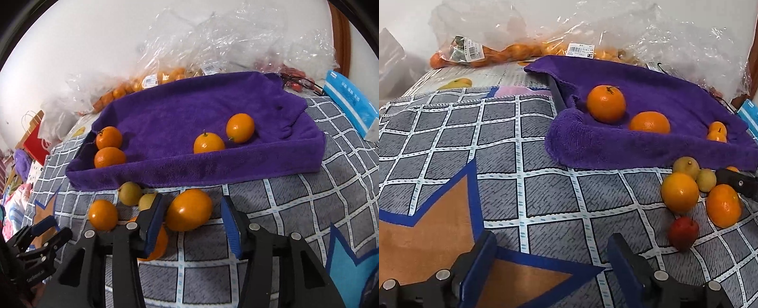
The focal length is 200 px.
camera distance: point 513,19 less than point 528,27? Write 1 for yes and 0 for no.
1
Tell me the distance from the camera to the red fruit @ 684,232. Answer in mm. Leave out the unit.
114
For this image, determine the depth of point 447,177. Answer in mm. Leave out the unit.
137
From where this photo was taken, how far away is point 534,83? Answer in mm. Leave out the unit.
281
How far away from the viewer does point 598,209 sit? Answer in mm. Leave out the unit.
137
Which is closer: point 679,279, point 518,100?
point 679,279
